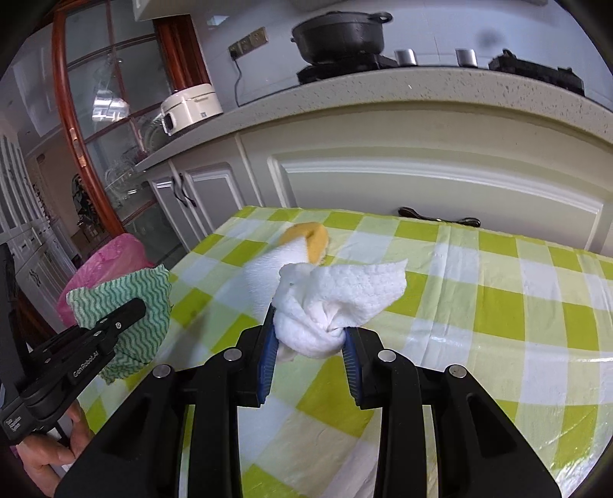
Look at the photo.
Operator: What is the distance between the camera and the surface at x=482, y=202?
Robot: 0.253 m.
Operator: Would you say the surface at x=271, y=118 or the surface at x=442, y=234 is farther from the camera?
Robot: The surface at x=271, y=118.
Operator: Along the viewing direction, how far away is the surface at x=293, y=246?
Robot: 0.233 m.
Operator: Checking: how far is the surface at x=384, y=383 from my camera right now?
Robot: 0.068 m.
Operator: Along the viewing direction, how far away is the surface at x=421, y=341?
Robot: 0.171 m.
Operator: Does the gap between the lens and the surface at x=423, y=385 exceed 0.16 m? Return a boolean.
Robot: False
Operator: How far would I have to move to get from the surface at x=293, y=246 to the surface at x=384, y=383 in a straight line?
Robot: 0.177 m.
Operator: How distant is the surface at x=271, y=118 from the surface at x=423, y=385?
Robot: 0.381 m.
